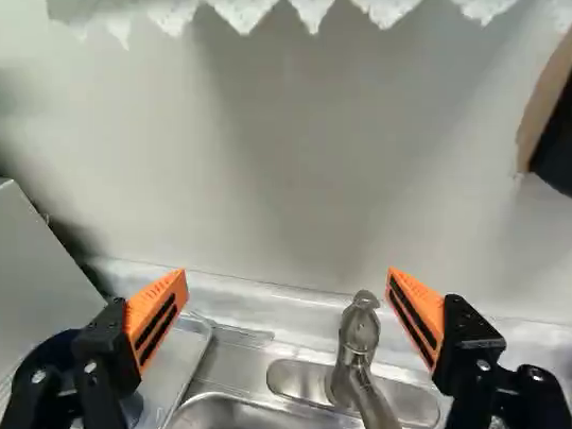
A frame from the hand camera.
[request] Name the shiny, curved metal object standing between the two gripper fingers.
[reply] It is a metal sink faucet.
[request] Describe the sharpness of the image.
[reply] Somewhat soft and low in detail.
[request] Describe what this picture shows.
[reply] Two orange-and-black gripper fingers reach over a metal sink with a faucet, in front of a plain pale wall with a white scalloped edging hanging at the top.
[request] Say which is nearer to the lens: the faucet located at (356, 349) or the point at (569, 381).
[reply] the faucet located at (356, 349)
[request] Is the spot located at (183, 365) nearer the camera than the spot located at (131, 408), or is it the reverse?
[reply] the spot located at (131, 408)
